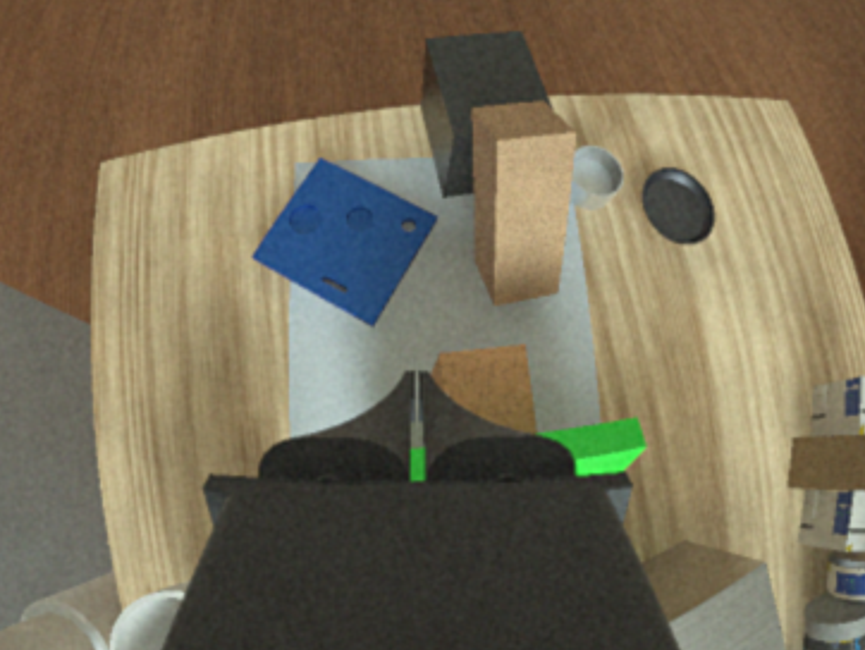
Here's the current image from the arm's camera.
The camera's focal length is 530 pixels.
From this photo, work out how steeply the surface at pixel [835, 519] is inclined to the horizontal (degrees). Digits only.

90

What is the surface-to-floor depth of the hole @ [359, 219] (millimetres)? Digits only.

6

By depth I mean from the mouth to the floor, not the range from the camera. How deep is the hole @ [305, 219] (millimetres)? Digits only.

5

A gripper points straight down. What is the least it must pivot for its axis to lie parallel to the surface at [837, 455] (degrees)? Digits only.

18

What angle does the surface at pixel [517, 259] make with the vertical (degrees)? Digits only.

33

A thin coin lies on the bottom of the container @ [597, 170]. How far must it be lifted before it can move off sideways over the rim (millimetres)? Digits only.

18

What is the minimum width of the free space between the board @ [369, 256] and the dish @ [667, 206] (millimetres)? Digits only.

157

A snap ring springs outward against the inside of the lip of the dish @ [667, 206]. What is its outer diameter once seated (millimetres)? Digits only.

64

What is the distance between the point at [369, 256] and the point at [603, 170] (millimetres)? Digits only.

191

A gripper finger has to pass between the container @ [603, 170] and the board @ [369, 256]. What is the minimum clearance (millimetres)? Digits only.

99

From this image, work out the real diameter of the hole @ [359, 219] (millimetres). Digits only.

19

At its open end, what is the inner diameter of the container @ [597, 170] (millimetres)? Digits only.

40

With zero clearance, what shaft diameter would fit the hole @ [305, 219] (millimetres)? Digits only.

23

